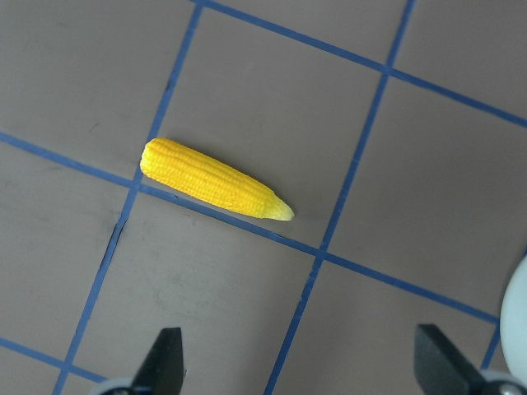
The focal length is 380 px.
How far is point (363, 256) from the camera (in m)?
0.466
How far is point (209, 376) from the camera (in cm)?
46.5
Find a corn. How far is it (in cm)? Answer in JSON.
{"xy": [169, 162], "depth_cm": 41.7}
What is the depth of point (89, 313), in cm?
46.2
